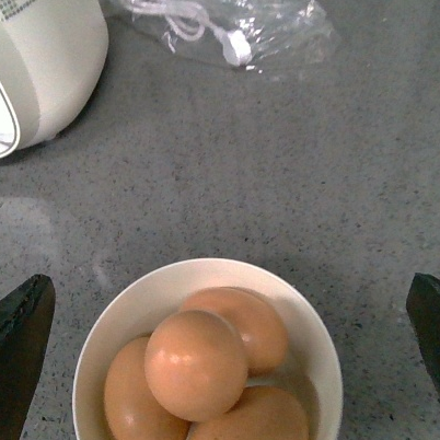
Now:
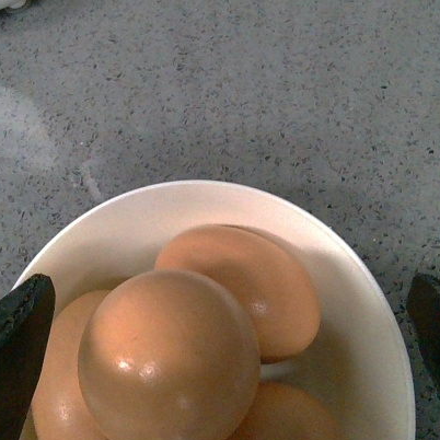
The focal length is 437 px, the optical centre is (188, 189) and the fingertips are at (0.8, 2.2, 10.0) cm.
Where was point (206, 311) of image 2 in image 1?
[217, 329]
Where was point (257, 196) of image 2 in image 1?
[242, 266]
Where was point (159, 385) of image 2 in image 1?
[192, 368]
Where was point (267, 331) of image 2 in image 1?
[253, 351]
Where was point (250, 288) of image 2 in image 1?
[240, 324]
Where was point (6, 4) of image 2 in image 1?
[43, 139]
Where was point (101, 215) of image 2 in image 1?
[138, 286]
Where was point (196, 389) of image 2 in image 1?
[213, 371]
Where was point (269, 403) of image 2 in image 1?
[256, 393]
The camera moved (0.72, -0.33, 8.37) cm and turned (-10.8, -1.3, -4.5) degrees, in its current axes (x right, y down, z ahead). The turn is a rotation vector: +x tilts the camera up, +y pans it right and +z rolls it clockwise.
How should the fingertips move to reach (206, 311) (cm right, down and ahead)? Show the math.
In image 1: (217, 329)
Lens distortion: small
With the camera's turn undone = (217, 329) rotated by (10.8, 1.3, 4.5) degrees = (218, 245)
Shift in y = 245 - 311 = -66 px
Pixels from centre = 245 - 189 = 56 px
Depth = (focal length × move down - pixels from centre × move ahead) / shift = (437 × (-0.33) - 56 × 8.37) / (-66) = (-144.21 - 468.72) / (-66) = -612.93 / (-66) = 9.3 cm
Right of the camera = (x - centre x) × depth / focal length = (206 - 188) × 9.3 / 437 = 0.4 cm
Down from the camera = (y - centre y) × depth / focal length = (311 - 189) × 9.3 / 437 = 2.6 cm
From the fingertips = (right, down, depth) - fingertips = (0.4, 2.6, 9.3) - (0.8, 2.2, 10.0) = (-0.4, 0.4, -0.7) cm
Would closing now pinch that exact spot? yes
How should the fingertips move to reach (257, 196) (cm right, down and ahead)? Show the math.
In image 1: (242, 266)
Lens distortion: small
With the camera's turn undone = (242, 266) rotated by (10.8, 1.3, 4.5) degrees = (248, 187)
Shift in x = 248 - 257 = -9 px, too small to triangulate
Depth ≈ 13.7 cm
Right of the camera = (x - centre x) × depth / focal length = (257 - 188) × 13.7 / 437 = 2.2 cm
Down from the camera = (y - centre y) × depth / focal length = (196 - 189) × 13.7 / 437 = 0.2 cm
From the fingertips = (right, down, depth) - fingertips = (2.2, 0.2, 13.7) - (0.8, 2.2, 10.0) = (1.4, -2.0, 3.7) cm
Would closing now pinch that exact spot? no
